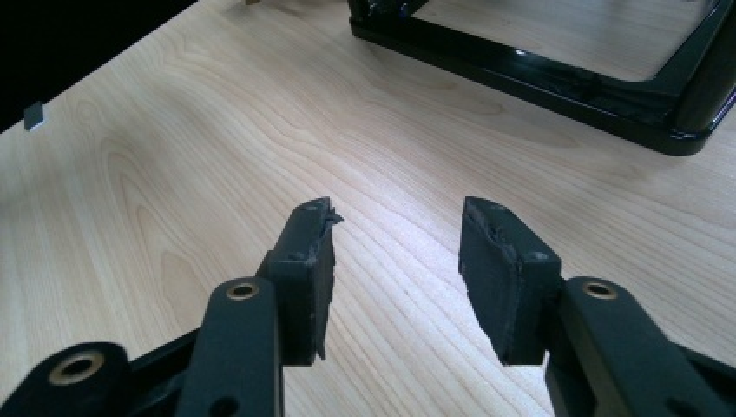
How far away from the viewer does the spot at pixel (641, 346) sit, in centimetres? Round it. Its depth is about 6 centimetres.
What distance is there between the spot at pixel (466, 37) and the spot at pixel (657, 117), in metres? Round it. About 0.13 metres apart.
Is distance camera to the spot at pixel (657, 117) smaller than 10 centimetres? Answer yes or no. no
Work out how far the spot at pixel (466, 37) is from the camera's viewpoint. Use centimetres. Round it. Approximately 27 centimetres.
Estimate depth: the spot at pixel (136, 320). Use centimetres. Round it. 23 centimetres or so.
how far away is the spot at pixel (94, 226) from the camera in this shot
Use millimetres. 289 millimetres from the camera.
